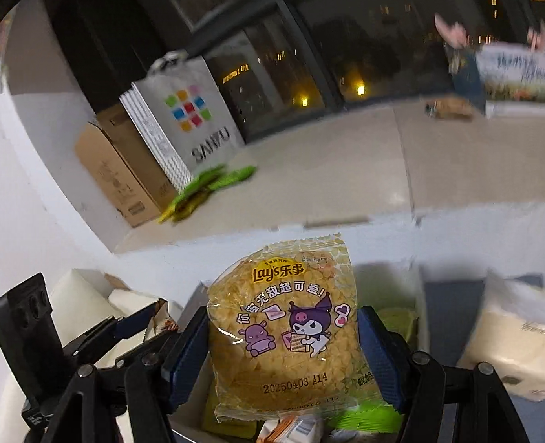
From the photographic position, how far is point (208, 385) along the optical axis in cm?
27.7

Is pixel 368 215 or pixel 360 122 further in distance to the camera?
pixel 360 122

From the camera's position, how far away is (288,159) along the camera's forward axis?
535mm

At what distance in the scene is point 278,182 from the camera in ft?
1.48

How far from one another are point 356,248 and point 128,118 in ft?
2.37

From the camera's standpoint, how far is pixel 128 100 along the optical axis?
55.3 cm

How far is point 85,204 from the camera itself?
664 mm

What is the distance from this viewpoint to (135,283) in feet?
2.74

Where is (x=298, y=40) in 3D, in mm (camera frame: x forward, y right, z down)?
(575, 69, -550)

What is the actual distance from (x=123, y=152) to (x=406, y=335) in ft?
2.50

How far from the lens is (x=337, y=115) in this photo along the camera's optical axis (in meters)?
0.68

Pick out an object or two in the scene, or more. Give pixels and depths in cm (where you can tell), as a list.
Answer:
- tissue pack (523,349)
- cardboard box (119,172): 62.7 cm

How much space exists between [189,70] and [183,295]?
0.73 metres

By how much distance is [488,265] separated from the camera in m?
0.21

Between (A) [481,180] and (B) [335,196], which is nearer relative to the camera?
(A) [481,180]

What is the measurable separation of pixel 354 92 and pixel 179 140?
54.8 cm

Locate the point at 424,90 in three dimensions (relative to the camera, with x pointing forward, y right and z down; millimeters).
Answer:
(529, 435, -402)

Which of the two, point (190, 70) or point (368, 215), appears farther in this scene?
point (190, 70)
